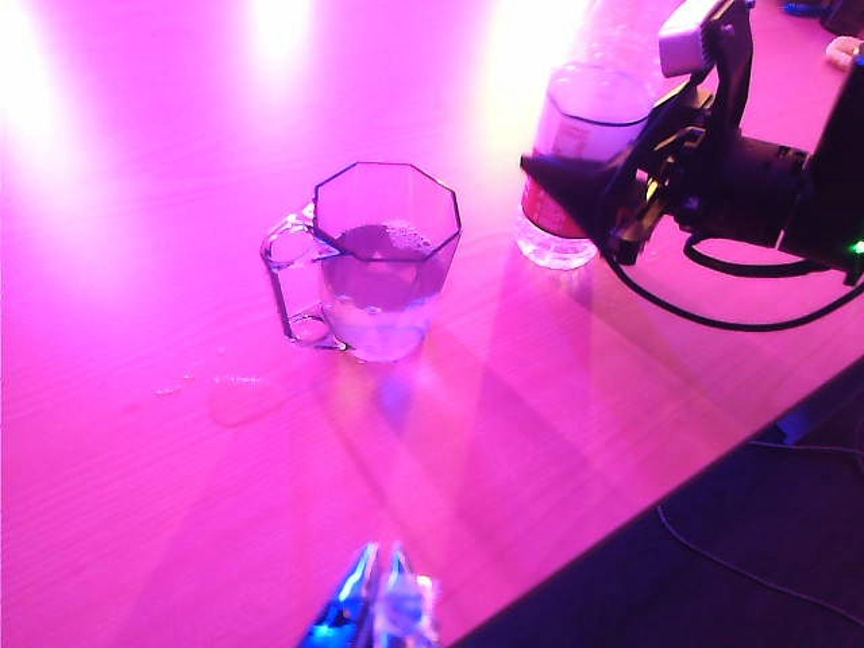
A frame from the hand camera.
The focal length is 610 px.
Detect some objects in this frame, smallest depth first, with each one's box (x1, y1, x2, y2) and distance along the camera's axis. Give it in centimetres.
clear plastic bottle: [516, 0, 680, 270]; 36.4 cm
clear glass mug: [261, 162, 462, 362]; 37.6 cm

